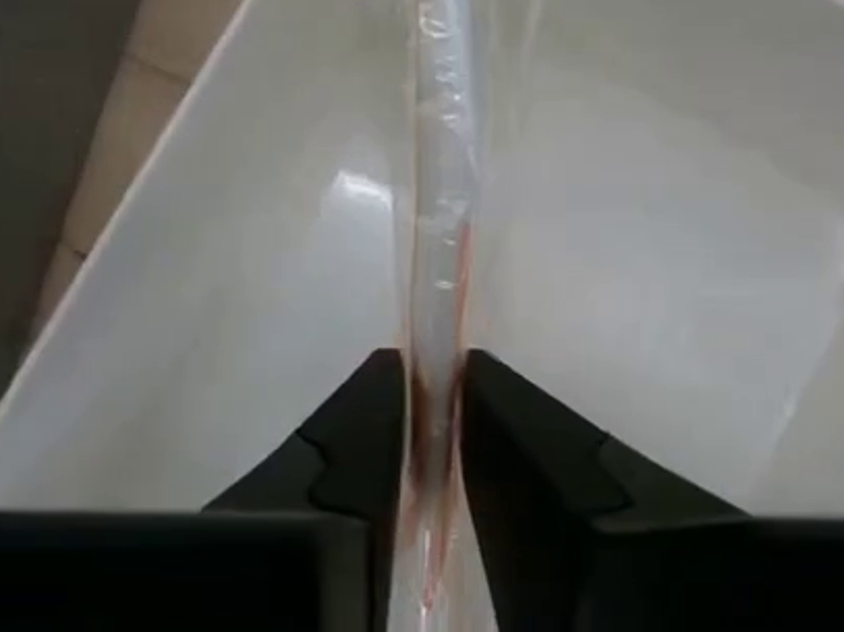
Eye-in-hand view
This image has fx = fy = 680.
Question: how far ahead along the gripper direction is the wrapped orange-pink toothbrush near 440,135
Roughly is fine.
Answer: 2 in

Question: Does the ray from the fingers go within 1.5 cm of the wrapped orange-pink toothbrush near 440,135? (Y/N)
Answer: N

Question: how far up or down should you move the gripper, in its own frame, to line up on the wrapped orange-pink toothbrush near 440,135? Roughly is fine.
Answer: 1 in up

